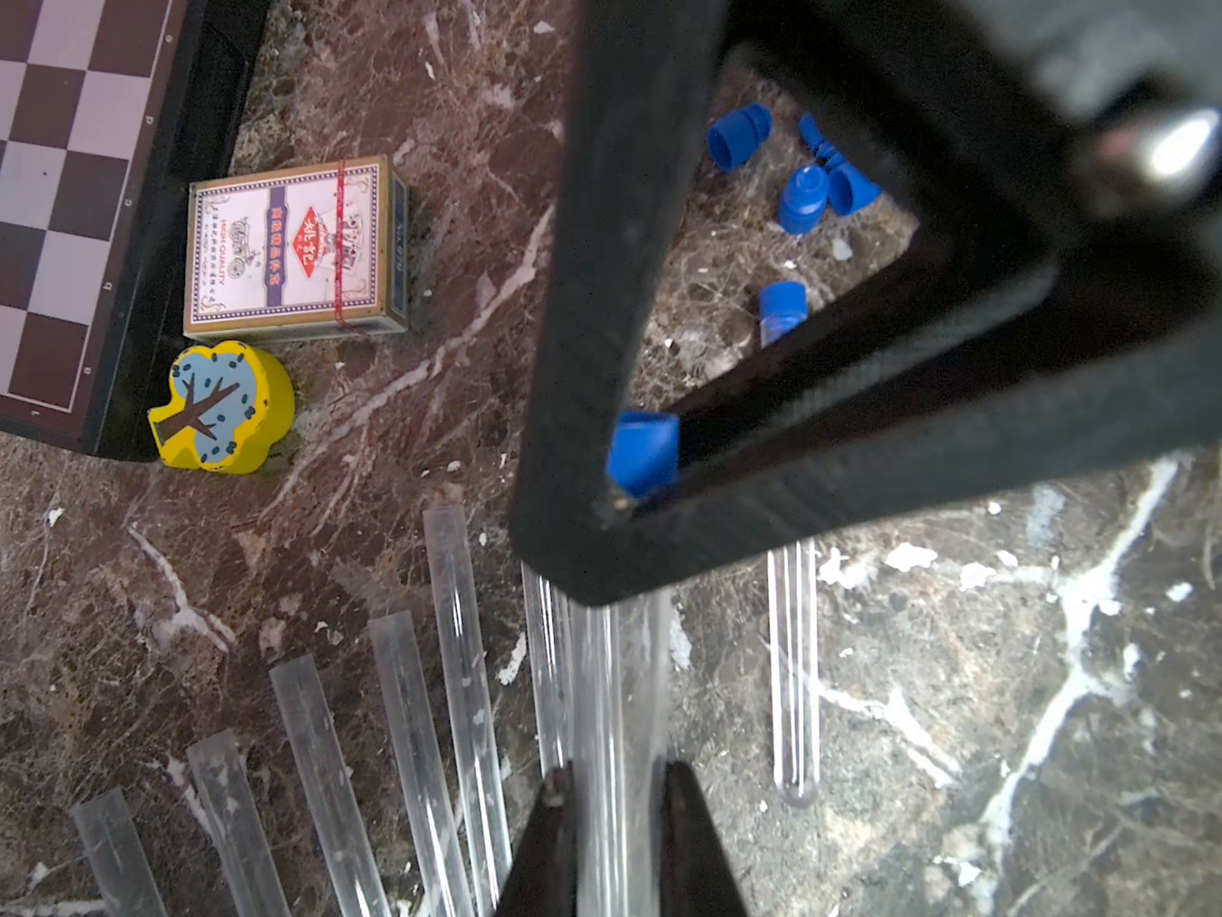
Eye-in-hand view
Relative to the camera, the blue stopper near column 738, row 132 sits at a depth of 192 millimeters.
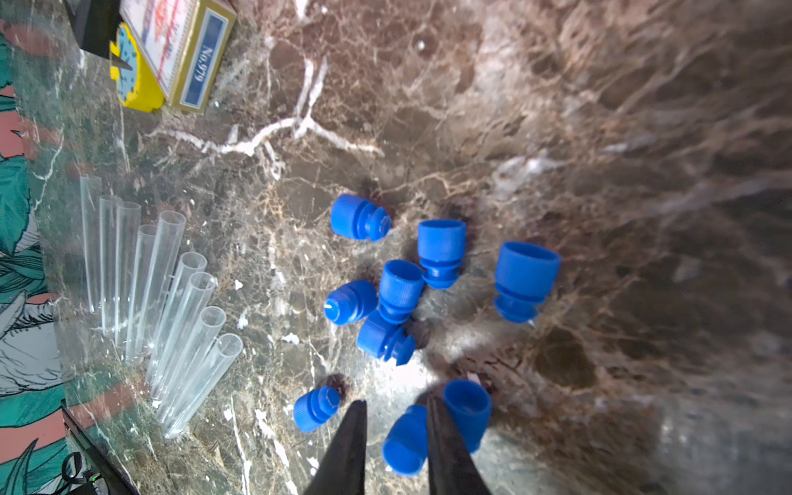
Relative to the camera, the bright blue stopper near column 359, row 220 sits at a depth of 104 millimeters.
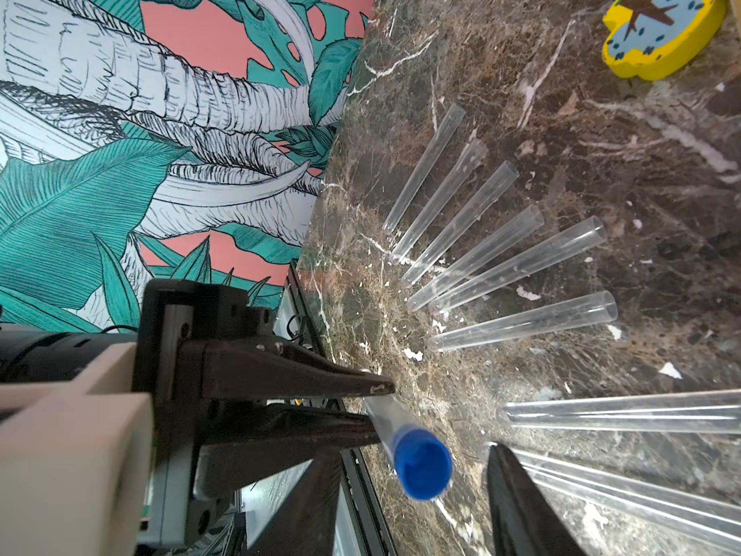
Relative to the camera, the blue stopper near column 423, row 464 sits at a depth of 91 millimeters.
